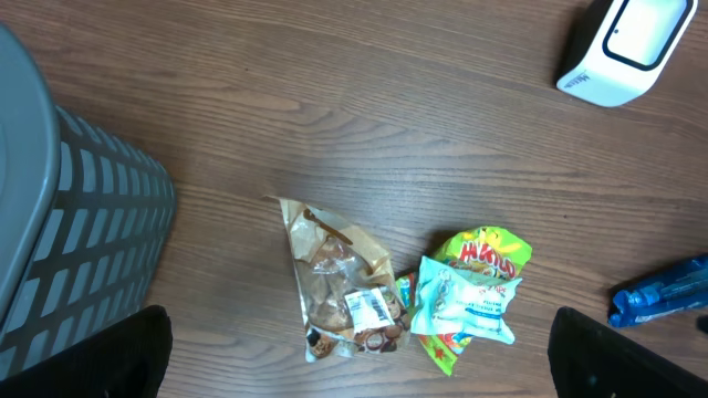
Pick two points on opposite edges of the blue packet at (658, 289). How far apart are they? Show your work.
Physical size ≈ 4.9 cm
Endpoints: (655, 276), (665, 314)
Size in pixels = √((665 - 655)² + (314 - 276)²) = 39 px
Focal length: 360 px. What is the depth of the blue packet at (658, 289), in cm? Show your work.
Depth = focal length × physical size / size in pixels = 360 × 4.9 / 39 = 45.2 cm
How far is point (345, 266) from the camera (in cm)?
37.8
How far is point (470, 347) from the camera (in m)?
0.442
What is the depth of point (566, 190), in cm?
45.8
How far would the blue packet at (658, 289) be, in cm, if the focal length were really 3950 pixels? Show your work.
Depth = focal length × physical size / size in pixels = 3950 × 4.9 / 39 = 496.3 cm
